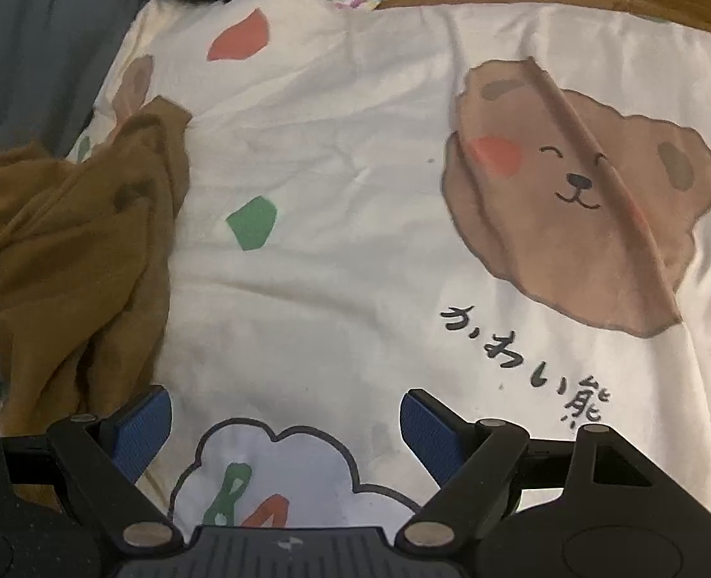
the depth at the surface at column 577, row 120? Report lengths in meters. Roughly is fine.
0.28 m

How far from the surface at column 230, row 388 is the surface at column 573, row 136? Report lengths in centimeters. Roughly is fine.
27 cm

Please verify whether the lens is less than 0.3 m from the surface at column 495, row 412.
yep

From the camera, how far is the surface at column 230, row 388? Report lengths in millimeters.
281 mm

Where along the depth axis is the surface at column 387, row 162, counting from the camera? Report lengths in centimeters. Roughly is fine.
33 cm

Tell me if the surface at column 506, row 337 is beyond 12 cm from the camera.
yep

